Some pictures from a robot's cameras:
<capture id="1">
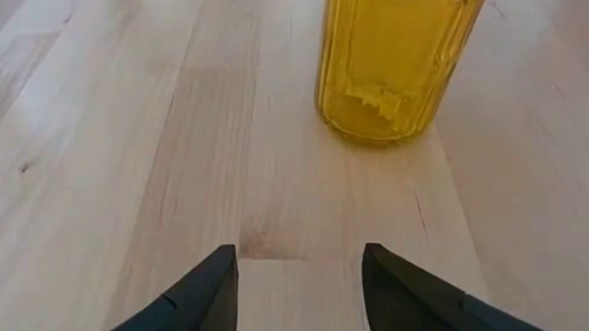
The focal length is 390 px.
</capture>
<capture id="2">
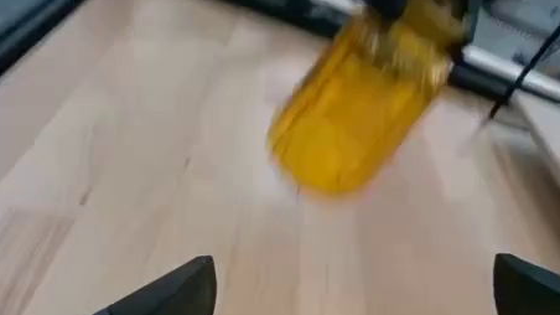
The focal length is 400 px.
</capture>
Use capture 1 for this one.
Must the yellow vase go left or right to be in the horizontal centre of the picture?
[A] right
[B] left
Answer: [B]
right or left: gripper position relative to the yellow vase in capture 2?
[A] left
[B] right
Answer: [A]
